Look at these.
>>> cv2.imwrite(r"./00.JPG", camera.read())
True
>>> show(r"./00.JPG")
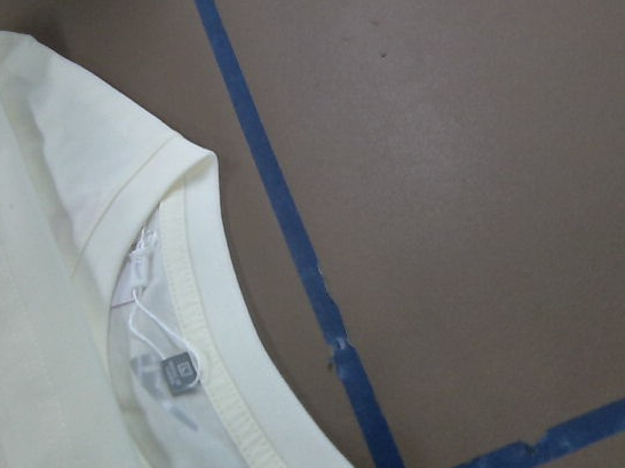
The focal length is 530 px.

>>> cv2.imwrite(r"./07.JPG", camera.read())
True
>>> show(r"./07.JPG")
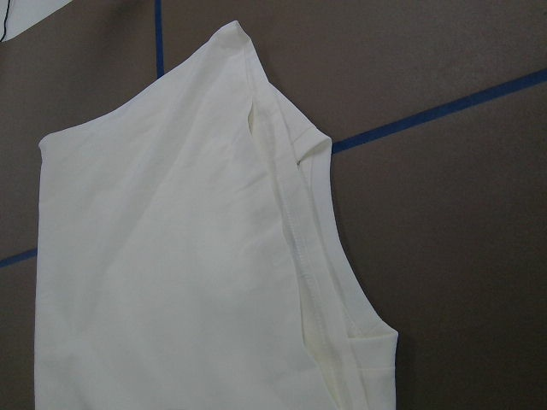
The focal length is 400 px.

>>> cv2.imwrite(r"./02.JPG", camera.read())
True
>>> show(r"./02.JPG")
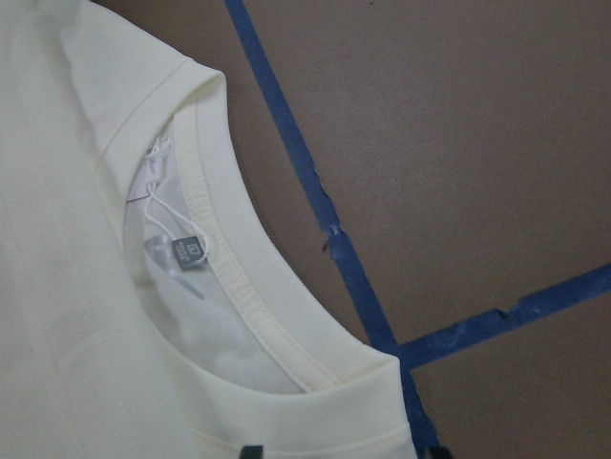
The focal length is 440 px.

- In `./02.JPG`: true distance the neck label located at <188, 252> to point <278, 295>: 0.05 meters
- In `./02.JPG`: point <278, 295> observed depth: 0.18 meters
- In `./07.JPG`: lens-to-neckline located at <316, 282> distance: 0.31 meters
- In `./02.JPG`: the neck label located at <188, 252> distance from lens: 0.19 meters
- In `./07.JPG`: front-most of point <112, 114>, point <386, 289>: point <386, 289>
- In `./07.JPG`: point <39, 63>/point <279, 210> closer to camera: point <279, 210>
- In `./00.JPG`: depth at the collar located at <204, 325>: 0.22 meters
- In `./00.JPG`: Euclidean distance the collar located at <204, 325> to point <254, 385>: 0.03 meters
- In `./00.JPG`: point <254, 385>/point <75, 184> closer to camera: point <254, 385>
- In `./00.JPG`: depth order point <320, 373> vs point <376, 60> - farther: point <376, 60>
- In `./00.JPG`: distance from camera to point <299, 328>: 0.22 meters
